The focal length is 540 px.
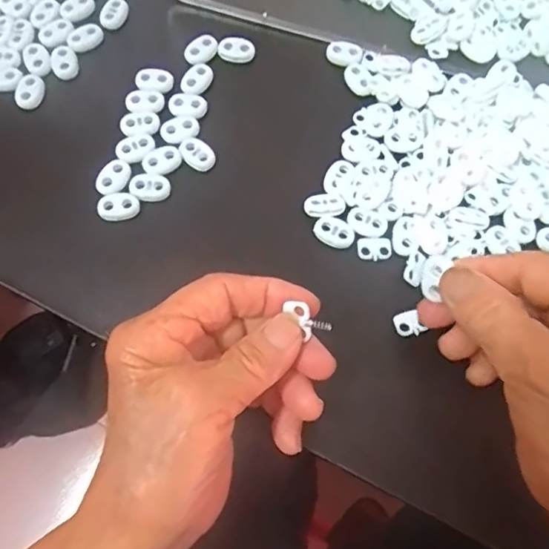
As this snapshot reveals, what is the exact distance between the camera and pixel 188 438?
19.5cm

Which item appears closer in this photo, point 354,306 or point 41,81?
point 354,306

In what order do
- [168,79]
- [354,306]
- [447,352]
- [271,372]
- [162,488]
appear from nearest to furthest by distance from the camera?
[162,488] → [271,372] → [447,352] → [354,306] → [168,79]

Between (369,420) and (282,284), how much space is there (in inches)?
3.76

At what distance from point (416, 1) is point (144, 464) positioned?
1.039 feet

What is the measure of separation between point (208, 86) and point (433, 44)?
14.1cm

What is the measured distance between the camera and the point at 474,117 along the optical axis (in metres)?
0.319

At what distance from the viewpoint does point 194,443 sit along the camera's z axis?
0.196m

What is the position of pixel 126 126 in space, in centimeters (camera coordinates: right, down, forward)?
(-8.5, -8.5, 31.3)

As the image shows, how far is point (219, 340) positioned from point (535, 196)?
7.75 inches

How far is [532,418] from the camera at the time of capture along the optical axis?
200mm

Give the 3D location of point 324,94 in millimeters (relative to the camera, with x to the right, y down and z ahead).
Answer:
(30, -109, 331)

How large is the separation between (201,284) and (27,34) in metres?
0.222

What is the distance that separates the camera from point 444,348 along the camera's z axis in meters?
0.253

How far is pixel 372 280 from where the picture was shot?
295 mm

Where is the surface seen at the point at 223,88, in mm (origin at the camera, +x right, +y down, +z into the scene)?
(-31, -114, 334)

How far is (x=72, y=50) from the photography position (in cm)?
33.3

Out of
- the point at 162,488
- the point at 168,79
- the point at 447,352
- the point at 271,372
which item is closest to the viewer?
the point at 162,488

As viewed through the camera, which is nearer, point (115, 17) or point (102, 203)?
point (102, 203)

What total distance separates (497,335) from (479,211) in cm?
10.9

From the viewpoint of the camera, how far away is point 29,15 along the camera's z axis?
0.339 meters

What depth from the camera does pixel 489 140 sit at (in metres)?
0.313

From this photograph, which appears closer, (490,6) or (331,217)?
(331,217)
